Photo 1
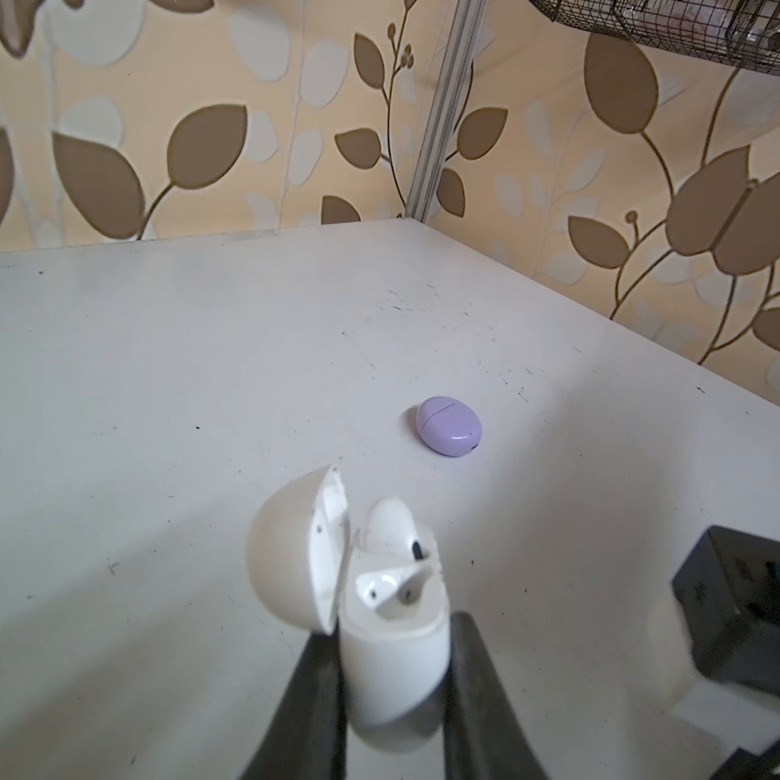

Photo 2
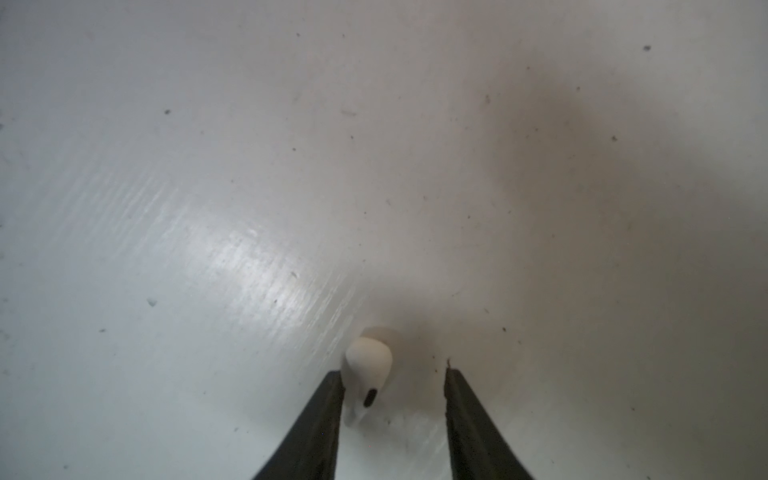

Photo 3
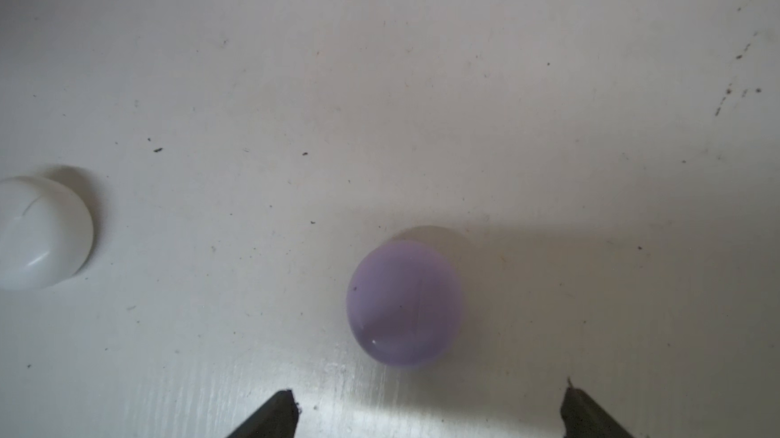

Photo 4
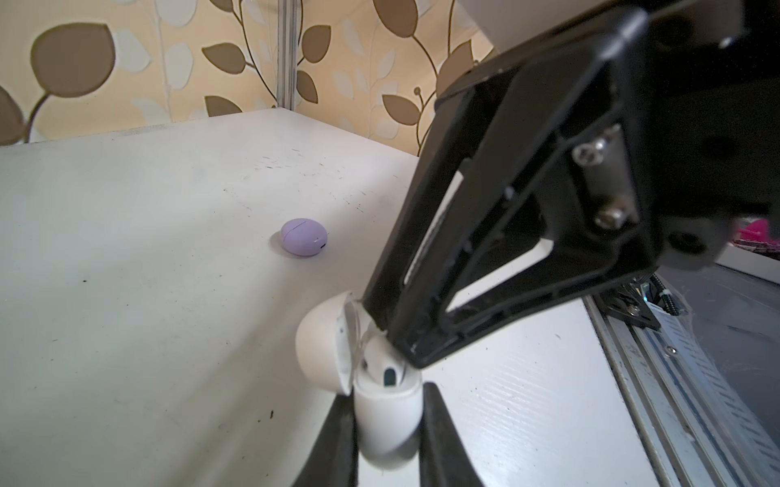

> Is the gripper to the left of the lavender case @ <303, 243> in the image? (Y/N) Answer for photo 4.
N
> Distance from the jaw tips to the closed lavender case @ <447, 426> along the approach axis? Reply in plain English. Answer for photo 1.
Something like 7.9 inches.
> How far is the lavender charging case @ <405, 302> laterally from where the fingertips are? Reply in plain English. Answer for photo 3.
Approximately 0.4 inches to the left.
